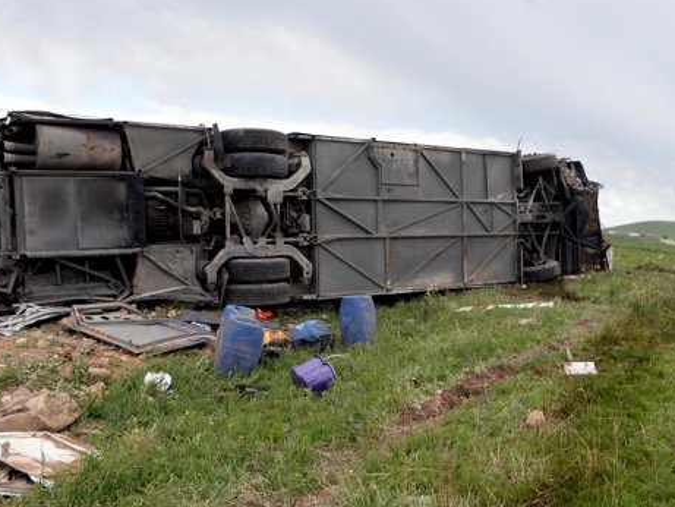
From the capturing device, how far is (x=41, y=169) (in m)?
7.74

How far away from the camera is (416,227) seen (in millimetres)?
10294

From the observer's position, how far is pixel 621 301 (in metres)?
9.25

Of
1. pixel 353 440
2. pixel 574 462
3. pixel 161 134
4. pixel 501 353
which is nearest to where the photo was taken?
pixel 574 462

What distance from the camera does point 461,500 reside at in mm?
3092

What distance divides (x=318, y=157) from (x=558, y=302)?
4400mm

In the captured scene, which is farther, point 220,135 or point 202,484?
point 220,135

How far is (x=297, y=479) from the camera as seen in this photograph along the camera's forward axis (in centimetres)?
375

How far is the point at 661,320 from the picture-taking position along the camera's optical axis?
24.2ft

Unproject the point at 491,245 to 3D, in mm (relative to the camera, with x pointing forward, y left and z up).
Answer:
(11181, -2891, 150)

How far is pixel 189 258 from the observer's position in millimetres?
8551

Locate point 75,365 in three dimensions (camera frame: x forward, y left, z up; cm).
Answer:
(577, 243, -105)

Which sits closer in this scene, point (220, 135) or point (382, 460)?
point (382, 460)

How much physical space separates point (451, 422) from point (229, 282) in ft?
15.6

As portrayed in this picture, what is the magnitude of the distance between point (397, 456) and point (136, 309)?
497 cm

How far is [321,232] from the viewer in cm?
936

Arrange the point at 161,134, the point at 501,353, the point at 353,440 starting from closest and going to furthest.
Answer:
the point at 353,440
the point at 501,353
the point at 161,134

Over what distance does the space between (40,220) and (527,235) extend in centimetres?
861

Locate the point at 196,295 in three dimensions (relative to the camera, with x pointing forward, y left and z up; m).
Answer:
(8.51, 1.94, -0.58)

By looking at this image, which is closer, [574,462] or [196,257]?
[574,462]

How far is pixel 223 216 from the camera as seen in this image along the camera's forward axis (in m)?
8.66

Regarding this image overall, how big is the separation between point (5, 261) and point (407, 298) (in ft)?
19.6

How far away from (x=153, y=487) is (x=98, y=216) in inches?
201
